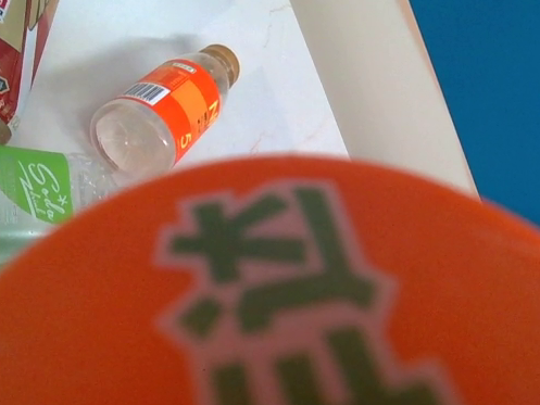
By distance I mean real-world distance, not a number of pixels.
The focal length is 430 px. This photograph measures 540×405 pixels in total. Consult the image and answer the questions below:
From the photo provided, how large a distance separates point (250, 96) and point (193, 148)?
118mm

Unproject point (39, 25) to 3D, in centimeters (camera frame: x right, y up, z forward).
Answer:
(-12.1, 9.3, 22.4)

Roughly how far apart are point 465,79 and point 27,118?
0.515m

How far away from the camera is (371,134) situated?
648 millimetres

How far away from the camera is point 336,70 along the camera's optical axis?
65.2 centimetres

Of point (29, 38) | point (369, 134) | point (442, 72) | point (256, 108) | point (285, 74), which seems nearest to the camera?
point (29, 38)

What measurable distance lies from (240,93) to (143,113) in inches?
7.81

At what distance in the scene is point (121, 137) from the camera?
0.897 feet

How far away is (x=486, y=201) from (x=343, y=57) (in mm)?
288

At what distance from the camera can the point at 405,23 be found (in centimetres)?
58.5

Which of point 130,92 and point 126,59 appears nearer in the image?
point 130,92

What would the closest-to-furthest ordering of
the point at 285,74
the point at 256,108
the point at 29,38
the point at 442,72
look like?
1. the point at 29,38
2. the point at 256,108
3. the point at 285,74
4. the point at 442,72

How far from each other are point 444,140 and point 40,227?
53.9 cm

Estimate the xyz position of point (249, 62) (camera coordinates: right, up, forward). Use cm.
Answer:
(-2.3, 15.3, 47.3)

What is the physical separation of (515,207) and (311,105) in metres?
0.303

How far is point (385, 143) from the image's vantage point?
640 mm

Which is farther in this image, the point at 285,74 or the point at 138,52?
the point at 285,74

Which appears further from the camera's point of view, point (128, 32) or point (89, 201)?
point (128, 32)

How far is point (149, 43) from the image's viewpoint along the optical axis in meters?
0.364

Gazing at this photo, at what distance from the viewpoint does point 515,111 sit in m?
0.542

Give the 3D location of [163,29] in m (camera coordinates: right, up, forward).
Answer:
(-0.094, 0.153, 0.382)

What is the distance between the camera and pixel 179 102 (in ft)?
0.928

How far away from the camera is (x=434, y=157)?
608 mm
